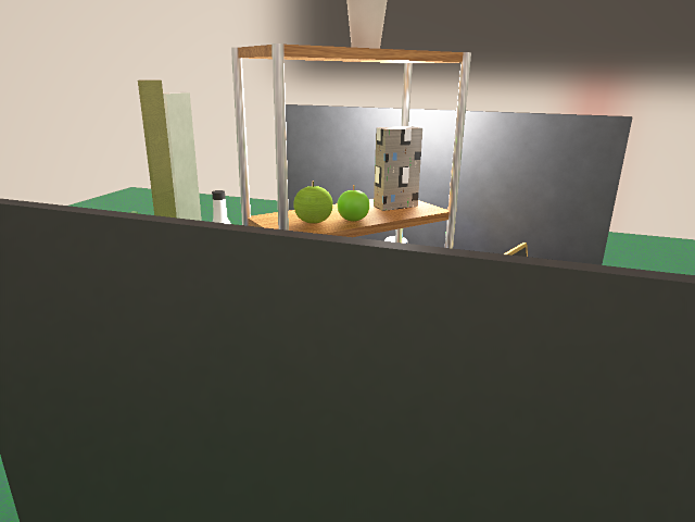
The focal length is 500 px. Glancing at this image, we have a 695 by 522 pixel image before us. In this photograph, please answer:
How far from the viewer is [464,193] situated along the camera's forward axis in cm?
151.1

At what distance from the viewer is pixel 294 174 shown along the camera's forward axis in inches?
65.31

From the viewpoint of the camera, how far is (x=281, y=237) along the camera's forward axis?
506mm

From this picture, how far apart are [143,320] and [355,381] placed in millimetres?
268

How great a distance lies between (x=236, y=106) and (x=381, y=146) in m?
0.281

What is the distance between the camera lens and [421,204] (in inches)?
41.29

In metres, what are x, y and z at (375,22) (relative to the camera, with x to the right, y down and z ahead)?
(0.046, -0.398, 0.833)

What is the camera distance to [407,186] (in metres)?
1.006

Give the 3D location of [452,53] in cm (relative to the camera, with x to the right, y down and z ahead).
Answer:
(18.5, -36.6, 88.3)

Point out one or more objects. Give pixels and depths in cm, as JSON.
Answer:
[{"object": "box", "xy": [397, 168], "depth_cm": 98.1}]

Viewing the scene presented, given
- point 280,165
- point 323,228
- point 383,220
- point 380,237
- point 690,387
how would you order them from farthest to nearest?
point 380,237 > point 383,220 > point 323,228 > point 280,165 > point 690,387

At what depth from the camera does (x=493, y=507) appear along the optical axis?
0.537 meters

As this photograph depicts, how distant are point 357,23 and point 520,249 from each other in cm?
63.6

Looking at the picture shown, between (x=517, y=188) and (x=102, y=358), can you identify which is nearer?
(x=102, y=358)

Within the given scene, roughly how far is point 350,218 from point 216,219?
0.425 meters

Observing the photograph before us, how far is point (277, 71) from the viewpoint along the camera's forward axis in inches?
28.21

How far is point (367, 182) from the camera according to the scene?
1.592m

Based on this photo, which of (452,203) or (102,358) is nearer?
(102,358)
